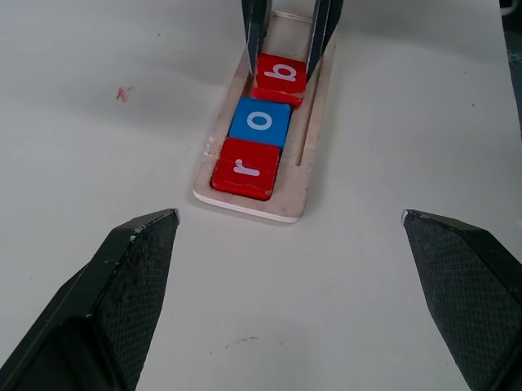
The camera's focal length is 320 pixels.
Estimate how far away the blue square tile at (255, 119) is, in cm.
18.4
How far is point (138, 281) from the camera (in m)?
0.071
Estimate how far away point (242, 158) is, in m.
0.170
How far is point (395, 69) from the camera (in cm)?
22.3
